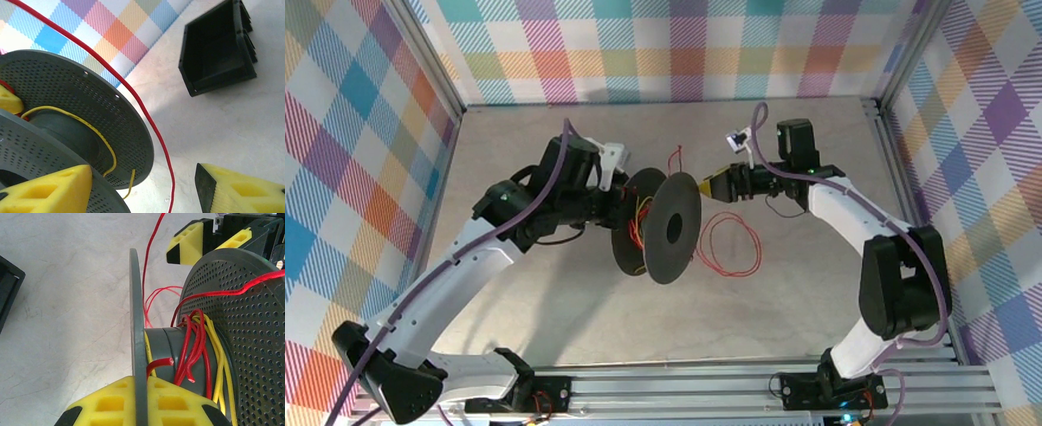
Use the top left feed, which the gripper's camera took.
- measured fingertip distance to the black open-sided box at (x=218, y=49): 15.8 inches.
